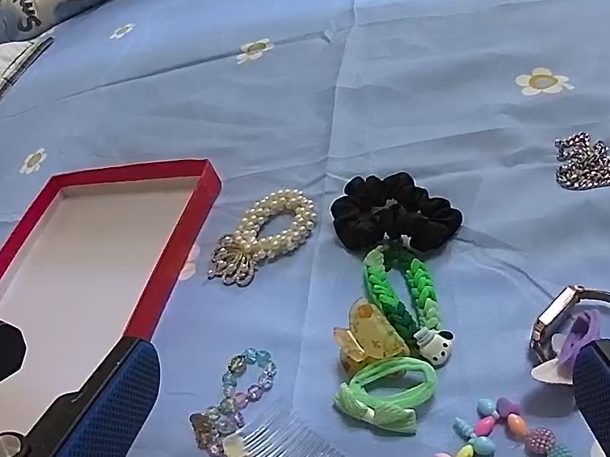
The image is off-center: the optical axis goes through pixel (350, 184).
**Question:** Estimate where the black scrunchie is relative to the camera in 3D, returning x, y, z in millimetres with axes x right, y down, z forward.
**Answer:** 10, 8, 346

